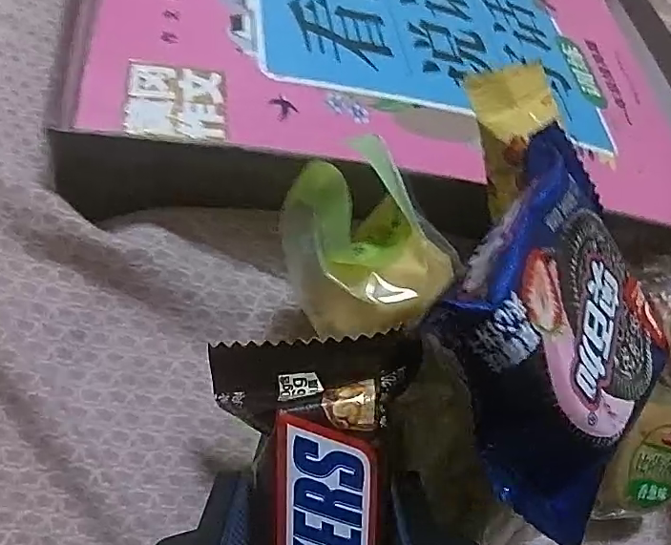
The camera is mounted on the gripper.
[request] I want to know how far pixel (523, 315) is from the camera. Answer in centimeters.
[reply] Somewhere near 9.7 centimeters.
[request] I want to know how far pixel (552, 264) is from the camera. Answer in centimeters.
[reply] Somewhere near 10.9 centimeters.
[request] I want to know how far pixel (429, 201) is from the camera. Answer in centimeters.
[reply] Somewhere near 15.5 centimeters.
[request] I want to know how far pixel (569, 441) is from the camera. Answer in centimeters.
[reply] Somewhere near 9.9 centimeters.
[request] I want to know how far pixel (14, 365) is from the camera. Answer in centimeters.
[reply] Somewhere near 11.4 centimeters.
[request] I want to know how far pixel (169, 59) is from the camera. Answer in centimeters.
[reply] Somewhere near 17.6 centimeters.
